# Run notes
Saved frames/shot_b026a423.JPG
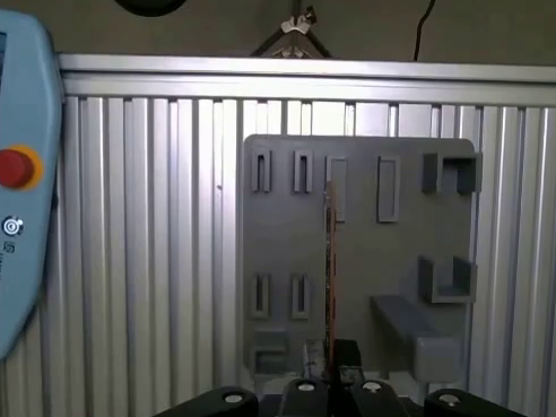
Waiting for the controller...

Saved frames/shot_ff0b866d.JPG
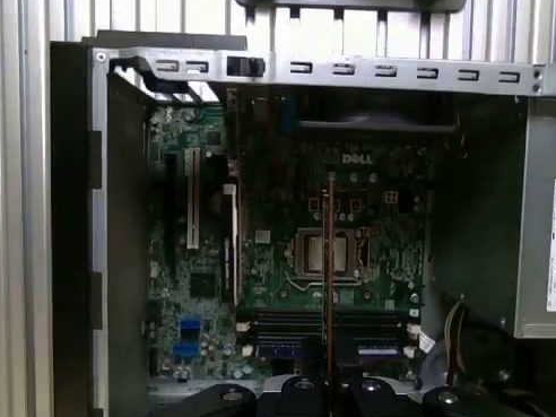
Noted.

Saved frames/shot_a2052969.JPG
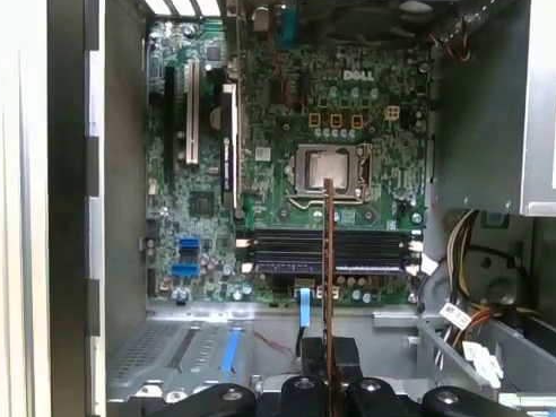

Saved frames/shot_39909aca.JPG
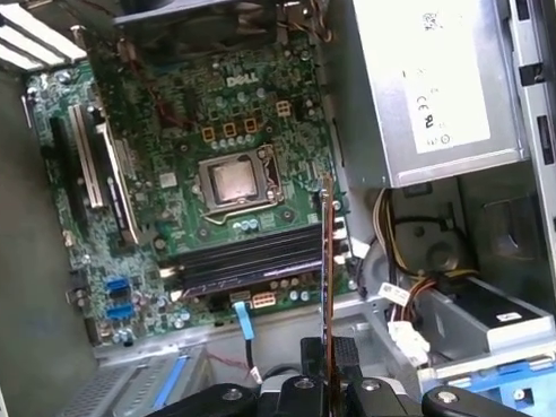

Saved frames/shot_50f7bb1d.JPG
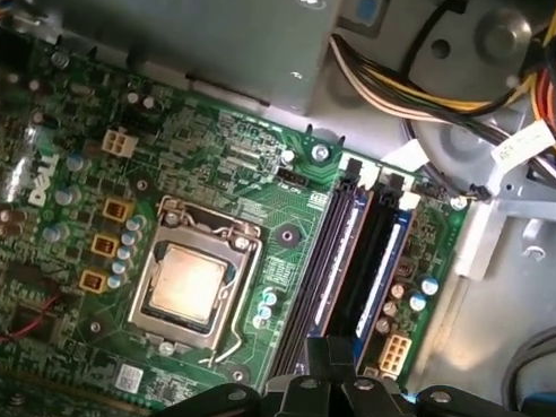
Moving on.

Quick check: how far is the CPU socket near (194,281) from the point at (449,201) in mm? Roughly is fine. 131
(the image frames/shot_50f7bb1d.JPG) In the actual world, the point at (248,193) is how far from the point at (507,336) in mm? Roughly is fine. 161
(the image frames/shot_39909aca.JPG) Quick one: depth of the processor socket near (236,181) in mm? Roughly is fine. 386
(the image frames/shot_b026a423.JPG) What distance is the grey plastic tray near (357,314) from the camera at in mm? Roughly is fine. 407
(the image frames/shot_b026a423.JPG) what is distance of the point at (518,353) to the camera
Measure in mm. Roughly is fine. 416
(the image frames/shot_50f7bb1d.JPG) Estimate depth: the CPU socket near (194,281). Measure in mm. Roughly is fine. 217
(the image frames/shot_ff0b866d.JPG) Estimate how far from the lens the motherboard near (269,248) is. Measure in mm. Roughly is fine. 398
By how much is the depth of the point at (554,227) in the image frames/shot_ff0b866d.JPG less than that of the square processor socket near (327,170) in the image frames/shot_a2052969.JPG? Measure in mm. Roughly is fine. 136
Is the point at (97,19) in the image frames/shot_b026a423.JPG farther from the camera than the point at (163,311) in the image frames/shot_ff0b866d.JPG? yes
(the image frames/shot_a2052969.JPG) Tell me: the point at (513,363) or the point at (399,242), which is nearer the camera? point at (513,363)
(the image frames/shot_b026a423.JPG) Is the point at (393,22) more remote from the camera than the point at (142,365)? yes
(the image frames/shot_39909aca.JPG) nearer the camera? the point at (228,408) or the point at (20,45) point at (228,408)
